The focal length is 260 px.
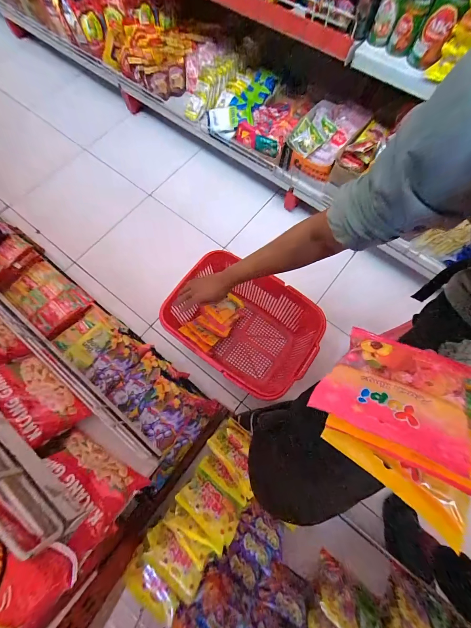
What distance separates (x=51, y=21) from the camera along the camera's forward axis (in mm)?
1015

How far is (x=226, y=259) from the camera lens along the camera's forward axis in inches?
29.64

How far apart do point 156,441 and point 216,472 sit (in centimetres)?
14.7

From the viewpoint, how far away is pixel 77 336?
27.63 inches

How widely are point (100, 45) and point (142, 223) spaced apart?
625mm

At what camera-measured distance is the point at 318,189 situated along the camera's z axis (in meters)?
0.87

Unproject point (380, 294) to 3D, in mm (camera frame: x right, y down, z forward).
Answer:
(504, -67, 917)

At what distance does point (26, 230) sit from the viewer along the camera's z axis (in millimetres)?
958

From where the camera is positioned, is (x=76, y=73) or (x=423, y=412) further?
(x=76, y=73)

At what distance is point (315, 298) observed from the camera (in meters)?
0.96

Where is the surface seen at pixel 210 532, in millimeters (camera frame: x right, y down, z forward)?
(-49, 425, 509)

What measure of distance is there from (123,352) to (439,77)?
3.090 ft

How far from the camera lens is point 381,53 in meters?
0.61

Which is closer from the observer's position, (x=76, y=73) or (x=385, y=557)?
(x=385, y=557)

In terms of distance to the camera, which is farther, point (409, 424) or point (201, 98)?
point (201, 98)

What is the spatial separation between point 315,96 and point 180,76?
0.51 meters

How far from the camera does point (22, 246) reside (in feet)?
2.51

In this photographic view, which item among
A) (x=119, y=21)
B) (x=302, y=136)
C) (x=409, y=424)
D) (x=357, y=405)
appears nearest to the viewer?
(x=409, y=424)

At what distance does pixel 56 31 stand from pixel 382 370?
1671 mm

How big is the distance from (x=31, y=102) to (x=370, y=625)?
2.05 m

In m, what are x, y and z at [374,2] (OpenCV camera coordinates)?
(0.294, -0.661, 0.561)

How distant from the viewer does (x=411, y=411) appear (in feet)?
0.69

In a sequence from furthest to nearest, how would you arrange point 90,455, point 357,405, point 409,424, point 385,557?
point 385,557, point 90,455, point 357,405, point 409,424
